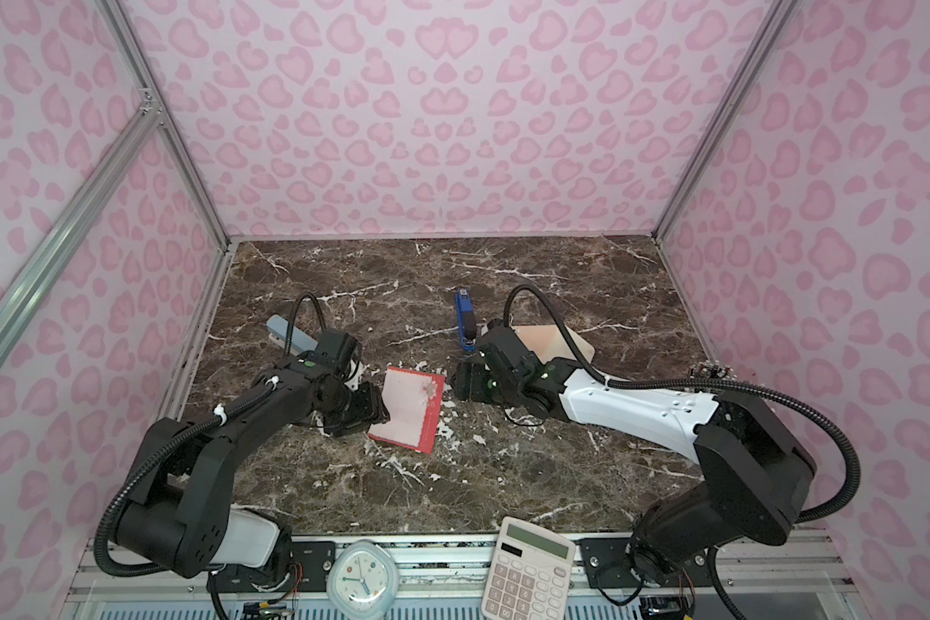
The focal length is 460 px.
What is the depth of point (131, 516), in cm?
43.7
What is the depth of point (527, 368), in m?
0.683
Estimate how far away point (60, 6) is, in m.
0.729
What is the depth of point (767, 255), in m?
0.911
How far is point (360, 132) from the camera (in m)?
1.039
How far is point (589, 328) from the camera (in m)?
1.046
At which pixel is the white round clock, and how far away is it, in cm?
(363, 578), 71.3 cm
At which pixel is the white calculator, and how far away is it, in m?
(529, 575), 0.721 m
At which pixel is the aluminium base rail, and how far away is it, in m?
(439, 568), 0.753 m
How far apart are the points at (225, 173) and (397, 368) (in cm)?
62.7
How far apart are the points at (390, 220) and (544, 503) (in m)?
0.755
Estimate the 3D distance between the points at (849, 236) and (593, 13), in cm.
57.9
